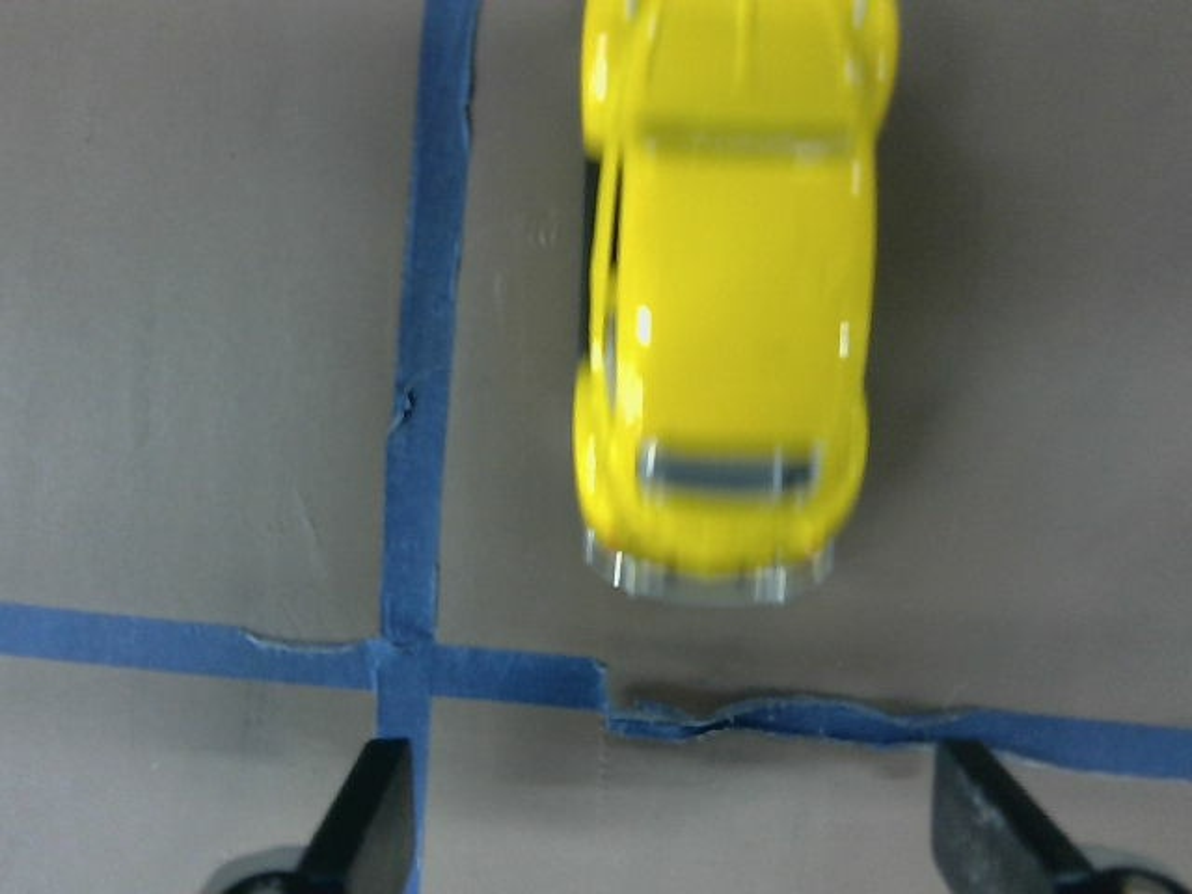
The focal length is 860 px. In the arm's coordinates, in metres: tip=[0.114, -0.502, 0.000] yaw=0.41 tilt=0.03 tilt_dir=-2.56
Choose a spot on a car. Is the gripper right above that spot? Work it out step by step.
Car: at (731, 300)
Going straight down, the gripper lands at: (666, 748)
Offset right in the image: about 0.008 m
Offset up in the image: about 0.083 m
Image right, in the arm's axes = (cos(yaw), sin(yaw)) = (cos(0.41), sin(0.41)) = (0.917, 0.399)
Image up, in the arm's axes = (-sin(yaw), cos(yaw)) = (-0.399, 0.917)
Move = offset right * image right + offset up * image up = 0.008 * (0.917, 0.399) + 0.083 * (-0.399, 0.917) = (-0.026, 0.079) m
Goal = tip + move = (0.114, -0.502) + (-0.026, 0.079) = (0.088, -0.423) m
Distance to move = sqrt((-0.026)^2 + 0.079^2) = 0.083 m
Lined up (within 0.02 m)? 0.083 >= 0.02, so no
